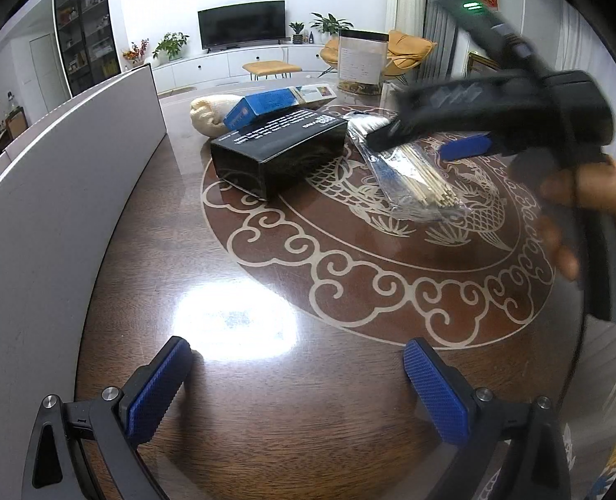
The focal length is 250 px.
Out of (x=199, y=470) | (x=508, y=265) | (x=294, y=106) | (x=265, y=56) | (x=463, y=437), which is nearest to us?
(x=463, y=437)

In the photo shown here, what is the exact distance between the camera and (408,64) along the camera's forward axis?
1.469 meters

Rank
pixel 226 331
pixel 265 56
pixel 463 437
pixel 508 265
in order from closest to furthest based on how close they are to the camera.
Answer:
pixel 463 437 → pixel 226 331 → pixel 508 265 → pixel 265 56

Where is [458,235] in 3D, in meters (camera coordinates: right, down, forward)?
(0.110, -0.012, 0.162)

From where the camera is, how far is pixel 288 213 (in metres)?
0.168

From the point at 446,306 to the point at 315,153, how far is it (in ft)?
0.456

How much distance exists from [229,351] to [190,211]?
0.354ft

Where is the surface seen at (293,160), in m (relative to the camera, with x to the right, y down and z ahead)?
(-0.010, -0.062, 0.167)

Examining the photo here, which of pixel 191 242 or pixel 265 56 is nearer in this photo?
pixel 191 242

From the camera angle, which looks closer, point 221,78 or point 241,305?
point 241,305

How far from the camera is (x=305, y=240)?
154mm

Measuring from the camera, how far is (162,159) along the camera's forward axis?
0.220 metres

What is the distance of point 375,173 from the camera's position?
17.9 cm

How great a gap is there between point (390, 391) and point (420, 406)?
18 mm

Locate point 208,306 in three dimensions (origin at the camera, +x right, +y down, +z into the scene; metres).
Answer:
(-0.052, 0.029, 0.124)

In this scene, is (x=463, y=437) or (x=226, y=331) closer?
(x=463, y=437)

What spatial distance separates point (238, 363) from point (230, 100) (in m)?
0.228

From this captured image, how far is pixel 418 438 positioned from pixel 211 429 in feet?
0.308

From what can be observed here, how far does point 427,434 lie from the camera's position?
3.31 inches

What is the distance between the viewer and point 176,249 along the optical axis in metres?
0.146

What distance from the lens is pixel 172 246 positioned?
148mm

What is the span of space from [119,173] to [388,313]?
225 millimetres

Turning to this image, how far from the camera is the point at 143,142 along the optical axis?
0.204 meters
